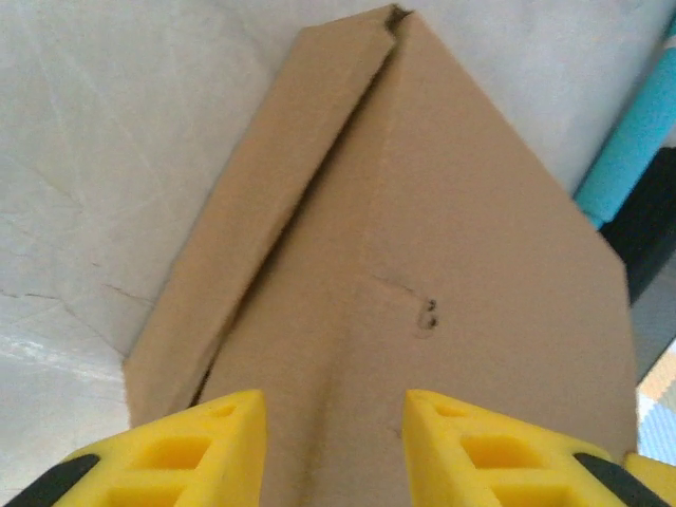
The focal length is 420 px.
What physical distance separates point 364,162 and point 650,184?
384mm

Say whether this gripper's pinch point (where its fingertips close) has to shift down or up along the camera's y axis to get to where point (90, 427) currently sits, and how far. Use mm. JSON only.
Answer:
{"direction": "down", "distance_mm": 41}

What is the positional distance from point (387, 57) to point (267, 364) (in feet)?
0.32

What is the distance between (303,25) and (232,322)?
114mm

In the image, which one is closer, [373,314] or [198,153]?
[373,314]

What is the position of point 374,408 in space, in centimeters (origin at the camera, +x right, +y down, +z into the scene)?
(1.2, 4.3, 11.5)

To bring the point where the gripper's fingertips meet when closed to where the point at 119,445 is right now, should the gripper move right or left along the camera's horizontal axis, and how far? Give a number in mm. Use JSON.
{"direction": "left", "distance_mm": 35}

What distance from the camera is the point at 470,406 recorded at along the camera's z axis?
0.261 feet

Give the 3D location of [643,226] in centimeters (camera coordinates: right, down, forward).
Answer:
(27.6, -2.5, 36.3)

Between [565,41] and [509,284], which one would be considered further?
[565,41]

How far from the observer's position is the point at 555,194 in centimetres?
19.6

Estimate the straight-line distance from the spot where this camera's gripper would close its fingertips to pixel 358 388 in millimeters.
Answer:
19

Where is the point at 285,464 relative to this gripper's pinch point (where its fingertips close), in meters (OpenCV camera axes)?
(-0.013, 0.018, 0.012)

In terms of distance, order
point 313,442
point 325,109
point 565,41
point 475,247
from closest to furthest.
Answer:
point 313,442 < point 325,109 < point 475,247 < point 565,41

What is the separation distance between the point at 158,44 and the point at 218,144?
1.51 inches

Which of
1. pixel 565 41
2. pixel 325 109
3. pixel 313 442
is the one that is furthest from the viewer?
pixel 565 41

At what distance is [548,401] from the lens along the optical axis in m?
0.19

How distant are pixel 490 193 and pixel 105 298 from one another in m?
0.15

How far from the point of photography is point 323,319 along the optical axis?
0.11 metres

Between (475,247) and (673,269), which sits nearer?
(475,247)

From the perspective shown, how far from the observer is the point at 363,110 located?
0.13 m

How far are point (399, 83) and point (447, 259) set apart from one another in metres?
0.06

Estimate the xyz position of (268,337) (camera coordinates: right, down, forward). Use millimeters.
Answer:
(-18, 24, 121)

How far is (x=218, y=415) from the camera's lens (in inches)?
3.03

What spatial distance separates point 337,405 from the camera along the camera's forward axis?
10.6cm

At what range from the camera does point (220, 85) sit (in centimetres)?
15.0

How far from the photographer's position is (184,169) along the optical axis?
0.16 metres
